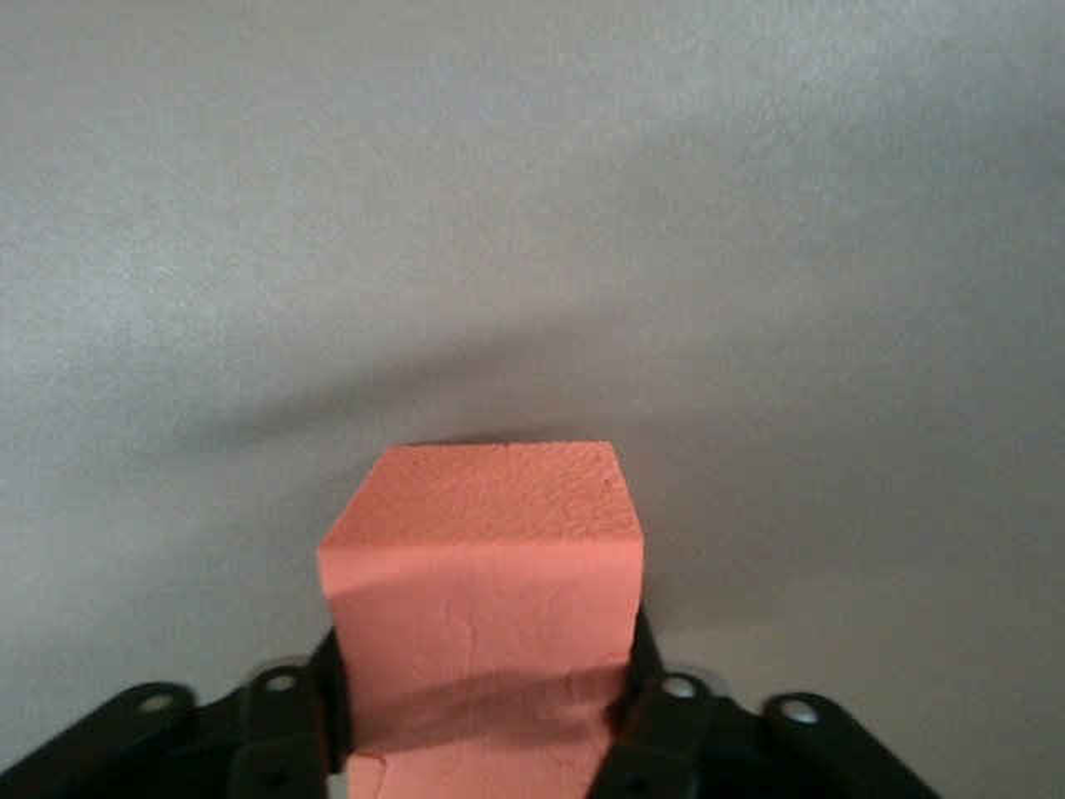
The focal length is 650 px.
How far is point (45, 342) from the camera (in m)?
0.164
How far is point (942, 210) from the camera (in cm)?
15.2
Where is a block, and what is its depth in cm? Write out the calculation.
Position in the image: (483, 565)
Edges: (335, 620), (633, 620)
Apparent span = 633 − 335 = 298 px
Physical span ≈ 5.6 cm
Depth = focal length × physical span / apparent span = 650 × 5.6 / 298 = 12.2 cm
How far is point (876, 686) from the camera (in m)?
0.187
